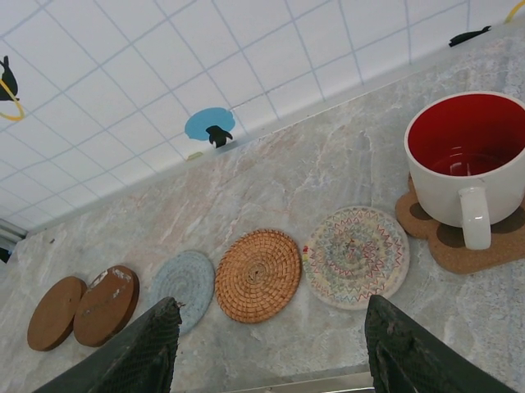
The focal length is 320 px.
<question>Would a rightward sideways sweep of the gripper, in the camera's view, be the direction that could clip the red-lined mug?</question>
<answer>yes</answer>
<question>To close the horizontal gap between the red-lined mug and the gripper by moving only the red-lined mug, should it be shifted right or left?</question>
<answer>left</answer>
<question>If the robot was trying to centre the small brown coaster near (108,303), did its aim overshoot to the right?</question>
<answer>yes</answer>
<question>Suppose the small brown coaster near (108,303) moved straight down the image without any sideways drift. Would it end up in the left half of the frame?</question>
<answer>yes</answer>
